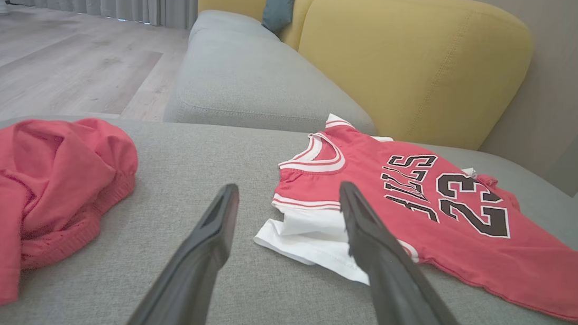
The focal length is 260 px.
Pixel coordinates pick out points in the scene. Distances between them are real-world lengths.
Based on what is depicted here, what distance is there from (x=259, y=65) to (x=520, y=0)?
0.780 metres

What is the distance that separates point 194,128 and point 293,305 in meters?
0.316

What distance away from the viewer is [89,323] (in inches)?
6.15

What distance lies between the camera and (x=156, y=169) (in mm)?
290

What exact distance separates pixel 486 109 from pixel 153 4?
352.6 centimetres

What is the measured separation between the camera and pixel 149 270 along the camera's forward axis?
191 millimetres

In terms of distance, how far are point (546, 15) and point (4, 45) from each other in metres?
2.689

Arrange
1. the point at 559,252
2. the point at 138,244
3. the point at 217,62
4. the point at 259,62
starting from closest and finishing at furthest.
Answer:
1. the point at 138,244
2. the point at 559,252
3. the point at 217,62
4. the point at 259,62

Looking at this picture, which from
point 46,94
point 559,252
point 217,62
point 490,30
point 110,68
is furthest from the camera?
point 110,68

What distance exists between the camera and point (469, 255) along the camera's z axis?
25.5 centimetres

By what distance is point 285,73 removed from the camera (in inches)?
32.32

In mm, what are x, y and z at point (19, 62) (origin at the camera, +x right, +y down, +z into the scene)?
(-1520, -567, 1379)

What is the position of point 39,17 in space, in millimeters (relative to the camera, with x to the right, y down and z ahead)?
(-2407, -1407, 2370)

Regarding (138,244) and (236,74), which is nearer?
(138,244)

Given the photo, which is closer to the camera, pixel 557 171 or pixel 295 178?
pixel 295 178

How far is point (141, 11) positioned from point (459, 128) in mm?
3586

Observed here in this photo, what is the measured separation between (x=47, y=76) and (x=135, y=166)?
159.2cm

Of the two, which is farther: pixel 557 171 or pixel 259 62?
pixel 259 62

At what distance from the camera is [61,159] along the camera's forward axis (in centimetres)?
18.2

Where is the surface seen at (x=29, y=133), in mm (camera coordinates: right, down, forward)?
(-202, -23, 192)

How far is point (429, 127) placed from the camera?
68.1 cm

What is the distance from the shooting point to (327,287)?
0.211 metres

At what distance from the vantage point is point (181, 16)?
3.132m
